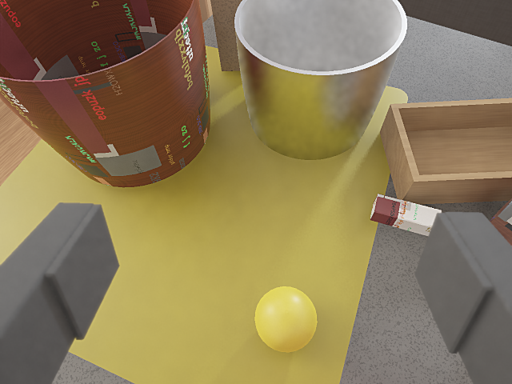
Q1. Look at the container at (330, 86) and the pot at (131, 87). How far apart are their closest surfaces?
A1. Around 25 millimetres.

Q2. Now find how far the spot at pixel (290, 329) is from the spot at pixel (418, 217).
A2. Around 142 millimetres.

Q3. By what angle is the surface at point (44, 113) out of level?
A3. Around 88°.

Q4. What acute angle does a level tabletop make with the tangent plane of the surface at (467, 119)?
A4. Around 90°.

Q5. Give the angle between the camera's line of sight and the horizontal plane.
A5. Around 59°.

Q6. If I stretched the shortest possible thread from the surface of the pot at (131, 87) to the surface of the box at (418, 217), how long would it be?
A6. Around 168 millimetres.

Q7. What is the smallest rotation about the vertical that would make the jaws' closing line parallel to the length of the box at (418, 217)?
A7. Around 17°.

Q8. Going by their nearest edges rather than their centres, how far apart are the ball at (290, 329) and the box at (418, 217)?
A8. Around 93 millimetres.

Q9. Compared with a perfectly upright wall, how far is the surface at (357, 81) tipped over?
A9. Around 0°.

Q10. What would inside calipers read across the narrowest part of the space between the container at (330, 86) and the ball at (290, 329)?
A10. Around 128 millimetres.

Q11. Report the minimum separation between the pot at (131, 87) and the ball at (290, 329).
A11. Around 144 millimetres.

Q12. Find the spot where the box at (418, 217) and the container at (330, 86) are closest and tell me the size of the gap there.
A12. Around 57 millimetres.

